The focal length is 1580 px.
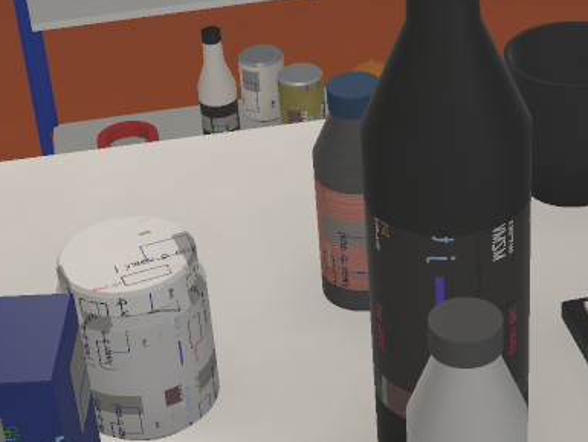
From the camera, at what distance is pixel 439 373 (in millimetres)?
633

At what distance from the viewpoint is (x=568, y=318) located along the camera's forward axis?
0.87m

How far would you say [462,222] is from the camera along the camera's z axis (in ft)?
2.26

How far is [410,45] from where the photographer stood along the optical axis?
0.67 metres

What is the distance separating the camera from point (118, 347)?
78.1cm

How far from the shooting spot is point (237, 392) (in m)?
0.85

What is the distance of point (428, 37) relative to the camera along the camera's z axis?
66.4 cm

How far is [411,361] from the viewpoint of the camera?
0.74 m
